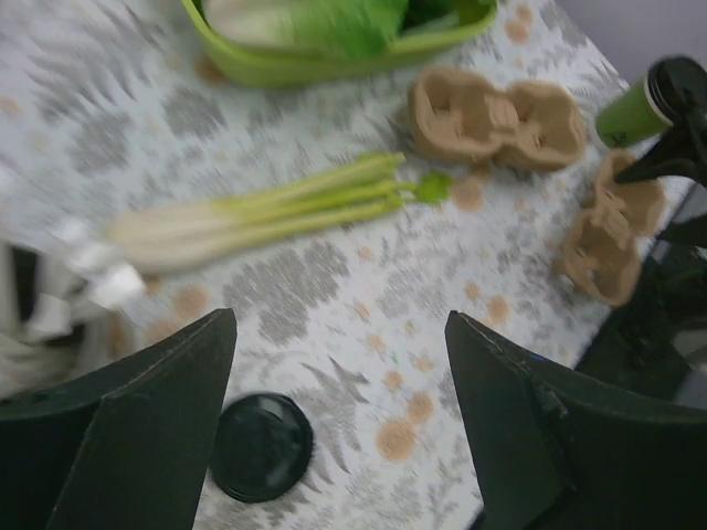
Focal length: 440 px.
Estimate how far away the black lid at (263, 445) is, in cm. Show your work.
True size ~ 9.1 cm
Edge pixels: (253, 502), (273, 393)
Size in the image = sqrt((273 - 253)**2 + (502 - 393)**2) = 111 px
Depth = focal length * true size / size in the image = 440 * 9.1 / 111 = 36.1 cm
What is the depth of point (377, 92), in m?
0.514
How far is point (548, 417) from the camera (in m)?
0.077
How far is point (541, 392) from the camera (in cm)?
8.0
